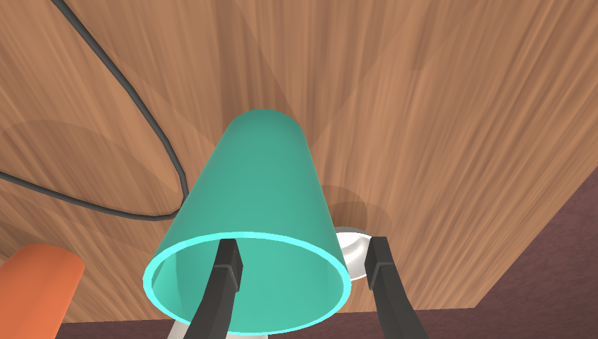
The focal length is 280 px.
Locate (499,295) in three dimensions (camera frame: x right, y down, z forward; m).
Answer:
(1.460, 0.916, 2.036)

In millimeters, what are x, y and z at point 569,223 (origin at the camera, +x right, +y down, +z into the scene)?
(1474, 294, 1524)

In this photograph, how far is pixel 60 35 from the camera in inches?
5.77

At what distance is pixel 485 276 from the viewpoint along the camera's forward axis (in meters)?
0.321

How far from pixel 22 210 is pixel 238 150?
0.221 meters

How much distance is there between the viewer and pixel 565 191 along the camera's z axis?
23.6 cm

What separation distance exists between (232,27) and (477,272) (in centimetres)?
34.5

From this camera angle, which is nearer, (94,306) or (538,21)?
(538,21)

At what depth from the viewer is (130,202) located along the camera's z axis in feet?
0.739

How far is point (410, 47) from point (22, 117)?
0.785 ft

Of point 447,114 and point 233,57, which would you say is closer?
point 233,57

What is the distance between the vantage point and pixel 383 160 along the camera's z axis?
0.207 m

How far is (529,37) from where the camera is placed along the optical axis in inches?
6.13

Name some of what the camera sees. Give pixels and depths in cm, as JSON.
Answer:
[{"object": "cup", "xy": [261, 203], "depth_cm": 10.0}]

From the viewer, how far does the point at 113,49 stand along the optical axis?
0.498ft

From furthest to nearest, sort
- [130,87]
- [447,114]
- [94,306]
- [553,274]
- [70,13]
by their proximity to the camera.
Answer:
1. [553,274]
2. [94,306]
3. [447,114]
4. [130,87]
5. [70,13]

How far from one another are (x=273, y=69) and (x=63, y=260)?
261 mm

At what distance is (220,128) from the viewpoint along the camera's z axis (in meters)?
0.185
